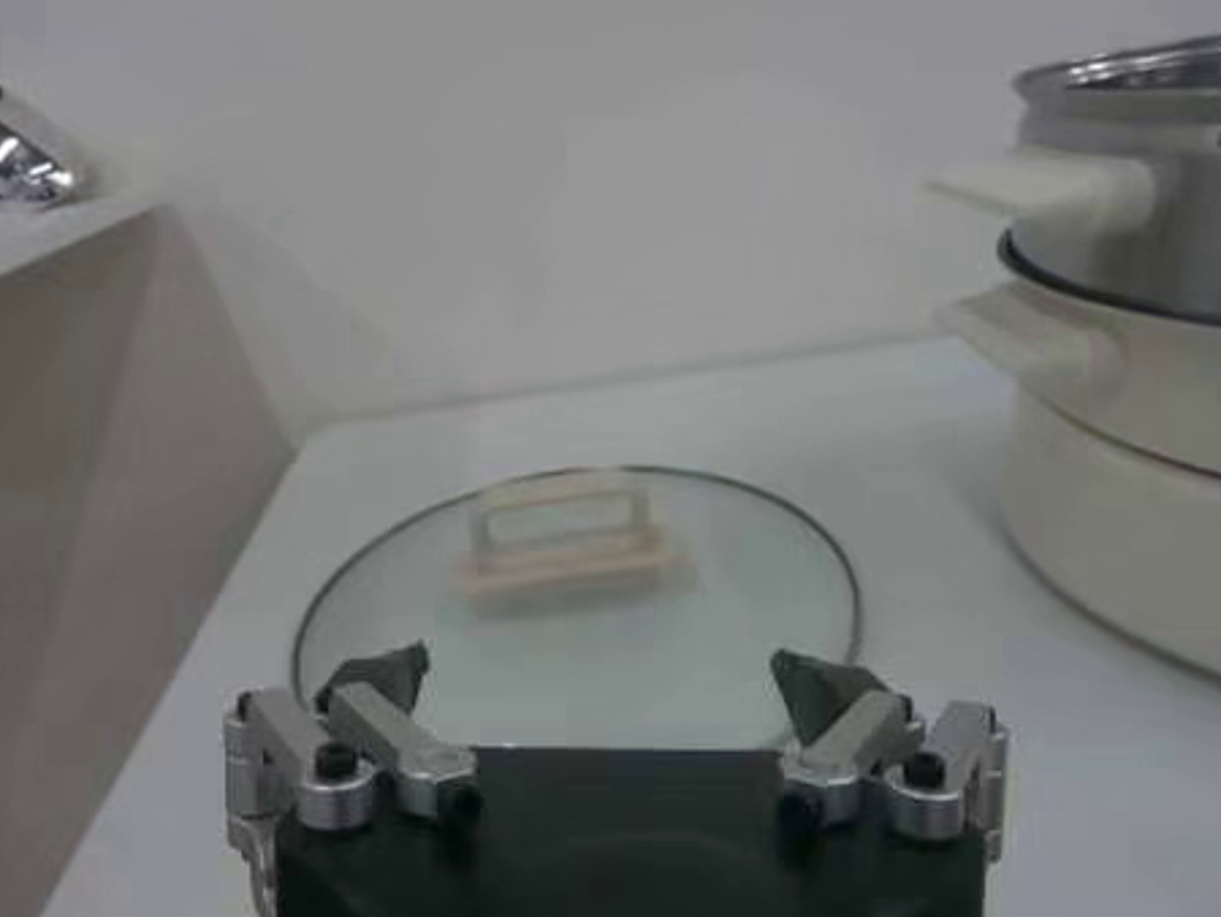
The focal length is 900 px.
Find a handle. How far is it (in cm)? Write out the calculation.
Position in the image: (1089, 193)
Edge pixels: (937, 178), (1153, 201)
Size in pixels = √((1153 - 937)² + (201 - 178)²) = 217 px
Physical size ≈ 7.6 cm
Depth = focal length · physical size / size in pixels = 900 · 7.6 / 217 = 31.5 cm
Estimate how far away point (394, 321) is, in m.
0.708
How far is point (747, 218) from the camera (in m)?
0.680
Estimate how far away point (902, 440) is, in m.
0.565
